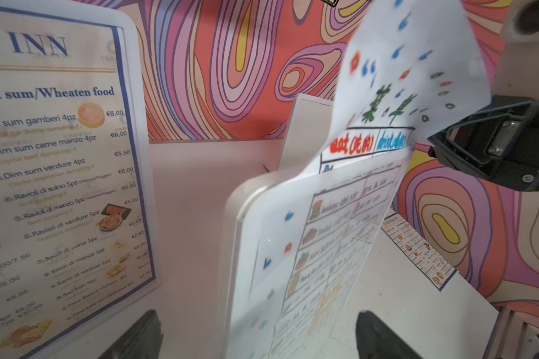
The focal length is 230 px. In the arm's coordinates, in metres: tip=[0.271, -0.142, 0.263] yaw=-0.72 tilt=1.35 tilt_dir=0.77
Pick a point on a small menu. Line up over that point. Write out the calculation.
Small menu: at (43, 247)
Where the gripper would land: (236, 348)
Gap right in the picture ≈ -0.153 m
Gap up in the picture ≈ 0.081 m
Picture right, in the arm's axes = (cos(yaw), sin(yaw)) = (cos(-0.72), sin(-0.72)) = (0.752, -0.659)
Picture up, in the arm's axes = (-sin(yaw), cos(yaw)) = (0.659, 0.752)
Move = gap right × picture right + gap up × picture up = -0.153 × (0.752, -0.659) + 0.081 × (0.659, 0.752) = (-0.062, 0.162) m
New position = tip + move = (0.271, -0.142) + (-0.062, 0.162) = (0.209, 0.020) m
Length of the move = √((-0.062)² + 0.162²) = 0.173 m
Lined up before moving (within 0.02 m)? 0.173 ≥ 0.02, so no
